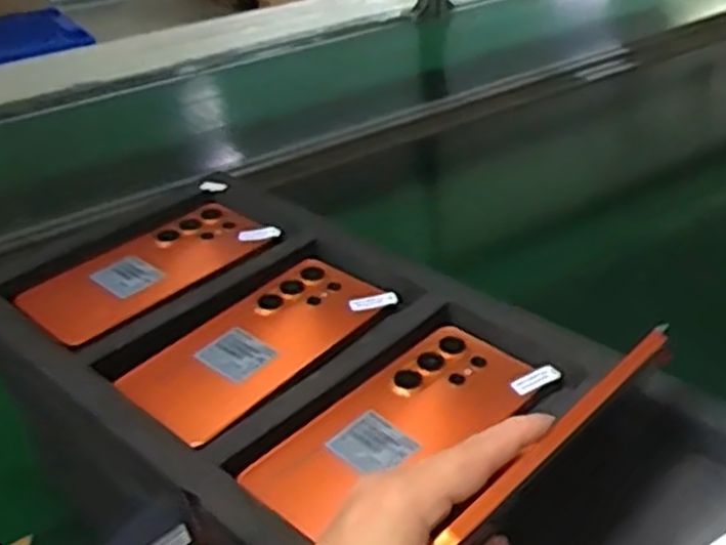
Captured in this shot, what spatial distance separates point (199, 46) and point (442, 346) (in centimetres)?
137.2

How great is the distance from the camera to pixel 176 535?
0.303 meters

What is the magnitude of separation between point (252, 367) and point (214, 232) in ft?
0.497

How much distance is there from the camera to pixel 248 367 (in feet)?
1.570

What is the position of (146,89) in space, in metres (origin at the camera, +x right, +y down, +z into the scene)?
(-0.376, -0.319, 1.429)

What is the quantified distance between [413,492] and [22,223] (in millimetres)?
835

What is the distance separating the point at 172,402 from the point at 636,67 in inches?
47.67

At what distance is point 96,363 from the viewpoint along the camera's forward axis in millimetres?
466

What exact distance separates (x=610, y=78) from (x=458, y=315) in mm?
1042

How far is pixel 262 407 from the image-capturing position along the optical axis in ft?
1.442

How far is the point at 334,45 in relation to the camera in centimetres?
169.0

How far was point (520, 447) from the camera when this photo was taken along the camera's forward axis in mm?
323

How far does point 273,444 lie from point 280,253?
166mm

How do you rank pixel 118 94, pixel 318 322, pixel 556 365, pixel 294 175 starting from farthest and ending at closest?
pixel 118 94
pixel 294 175
pixel 318 322
pixel 556 365

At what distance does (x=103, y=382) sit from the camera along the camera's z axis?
0.450 meters

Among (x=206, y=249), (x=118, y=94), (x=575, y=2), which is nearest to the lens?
(x=206, y=249)

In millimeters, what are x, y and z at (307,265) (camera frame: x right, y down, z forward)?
(-37, -4, 550)

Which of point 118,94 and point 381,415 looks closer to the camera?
point 381,415

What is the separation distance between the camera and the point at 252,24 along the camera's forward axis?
71.17 inches

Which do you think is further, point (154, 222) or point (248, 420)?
point (154, 222)

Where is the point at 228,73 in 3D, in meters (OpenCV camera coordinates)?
(-0.257, -0.382, 1.569)

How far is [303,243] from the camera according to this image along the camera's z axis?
55.4 centimetres

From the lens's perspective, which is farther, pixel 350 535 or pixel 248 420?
pixel 248 420
